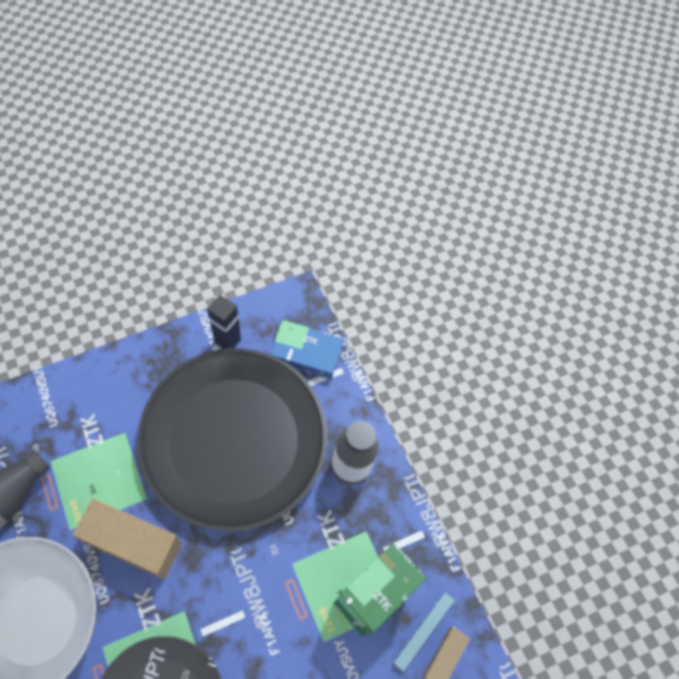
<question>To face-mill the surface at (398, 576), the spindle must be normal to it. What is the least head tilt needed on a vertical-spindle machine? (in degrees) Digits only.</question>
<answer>0</answer>
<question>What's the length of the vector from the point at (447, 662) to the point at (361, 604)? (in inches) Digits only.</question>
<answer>5</answer>
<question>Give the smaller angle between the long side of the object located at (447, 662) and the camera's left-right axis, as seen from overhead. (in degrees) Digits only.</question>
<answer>57</answer>
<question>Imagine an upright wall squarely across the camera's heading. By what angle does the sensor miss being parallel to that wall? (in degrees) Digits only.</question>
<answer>64</answer>
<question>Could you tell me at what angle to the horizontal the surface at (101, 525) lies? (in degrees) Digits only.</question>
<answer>0</answer>
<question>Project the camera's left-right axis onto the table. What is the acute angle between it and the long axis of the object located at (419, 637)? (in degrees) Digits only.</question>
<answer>51</answer>
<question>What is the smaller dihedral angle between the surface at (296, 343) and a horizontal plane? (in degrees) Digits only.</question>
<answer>0</answer>
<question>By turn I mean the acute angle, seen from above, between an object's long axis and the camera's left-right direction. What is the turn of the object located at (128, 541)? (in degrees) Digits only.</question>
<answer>21</answer>
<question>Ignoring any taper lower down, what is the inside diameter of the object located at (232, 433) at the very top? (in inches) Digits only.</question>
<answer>8</answer>
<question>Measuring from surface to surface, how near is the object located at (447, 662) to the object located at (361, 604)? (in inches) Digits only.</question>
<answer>2</answer>
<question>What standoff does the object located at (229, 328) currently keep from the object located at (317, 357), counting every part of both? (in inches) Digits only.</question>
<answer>2</answer>
